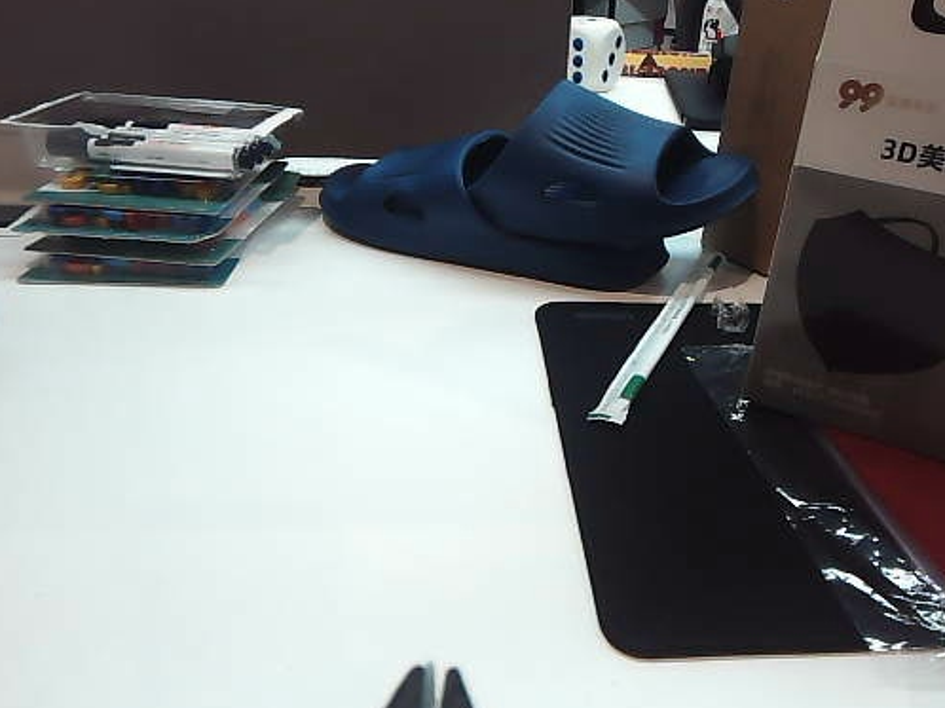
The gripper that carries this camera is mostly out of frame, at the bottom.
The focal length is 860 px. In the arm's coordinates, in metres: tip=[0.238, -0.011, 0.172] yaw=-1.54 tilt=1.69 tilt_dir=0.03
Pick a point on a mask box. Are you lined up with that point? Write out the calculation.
Mask box: at (932, 224)
Where the gripper would land if lowered straight down: below the image
Offset right in the image ≈ 0.177 m
Offset up in the image ≈ 0.280 m
Image right, in the arm's axes = (cos(yaw), sin(yaw)) = (cos(-1.54), sin(-1.54)) = (0.031, -1.000)
Image up, in the arm's axes = (-sin(yaw), cos(yaw)) = (1.000, 0.031)
Move = offset right × image right + offset up × image up = 0.177 × (0.031, -1.000) + 0.280 × (1.000, 0.031) = (0.285, -0.168) m
Target = tip + move = (0.238, -0.011) + (0.285, -0.168) = (0.523, -0.179) m
Length of the move = √(0.285² + (-0.168)²) = 0.331 m
Lined up (within 0.02 m)? 0.331 ≥ 0.02, so no
